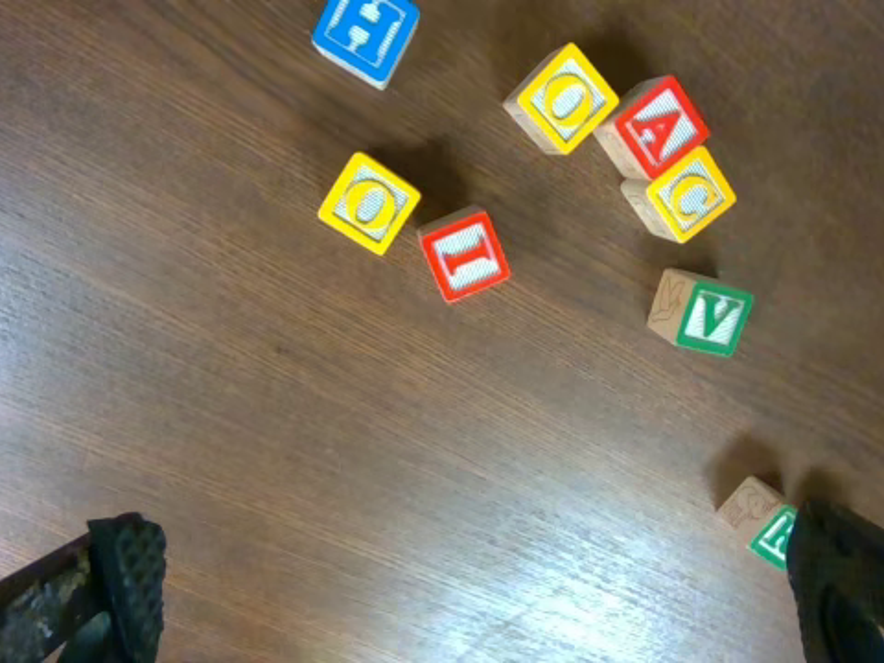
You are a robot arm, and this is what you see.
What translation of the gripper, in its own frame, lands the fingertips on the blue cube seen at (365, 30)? 1.3 in left; 3.0 in up; 6.8 in forward.
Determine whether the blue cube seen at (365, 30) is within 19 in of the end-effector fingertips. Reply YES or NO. YES.
